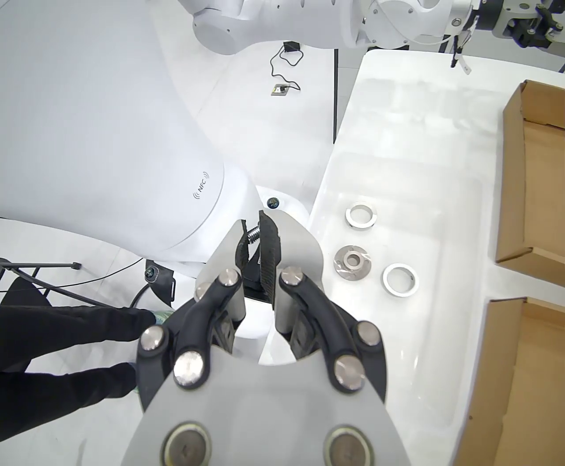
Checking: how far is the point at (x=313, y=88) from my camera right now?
1341 mm.
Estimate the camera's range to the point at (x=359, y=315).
310 mm.
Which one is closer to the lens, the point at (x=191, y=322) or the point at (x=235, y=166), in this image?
The point at (x=191, y=322).
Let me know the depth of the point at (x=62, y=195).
164 mm.
